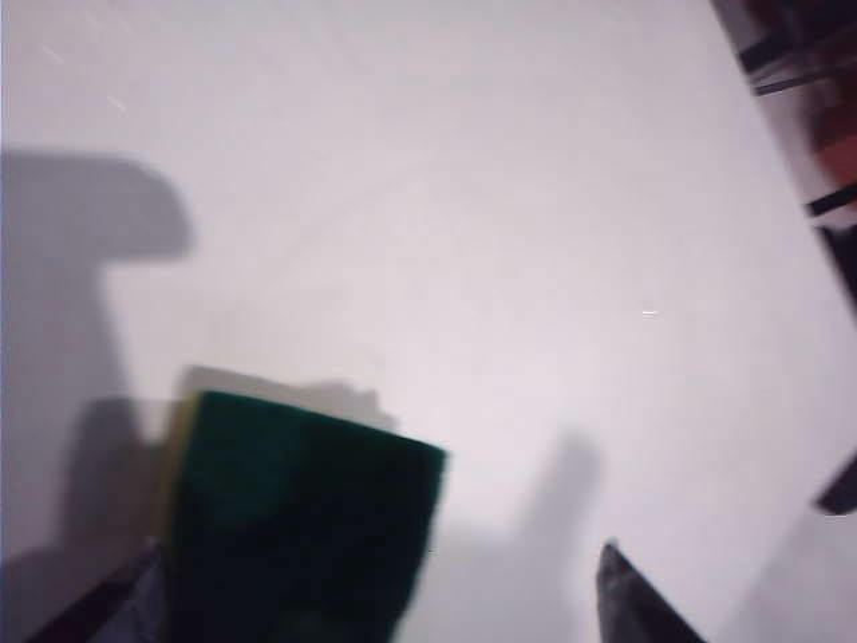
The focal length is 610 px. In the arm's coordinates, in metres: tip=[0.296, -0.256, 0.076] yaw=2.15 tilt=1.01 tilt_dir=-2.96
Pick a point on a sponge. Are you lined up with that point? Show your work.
Sponge: pixel (301, 524)
Spot straight below the gripper: (273, 566)
Error right in the picture ≈ 0.006 m
Error up in the picture ≈ 0.009 m
Picture right, in the arm's axes = (cos(yaw), sin(yaw)) = (cos(2.15), sin(2.15)) = (-0.547, 0.837)
Picture up, in the arm's axes = (-sin(yaw), cos(yaw)) = (-0.837, -0.547)
Move = error right · picture right + error up · picture up = 0.006 · (-0.547, 0.837) + 0.009 · (-0.837, -0.547) = (-0.011, 0.000) m
Target = tip + move = (0.296, -0.256) + (-0.011, 0.000) = (0.285, -0.256) m
Distance to move = √((-0.011)² + 0.000²) = 0.011 m
Lined up (within 0.02 m)? 0.011 < 0.02, so yes
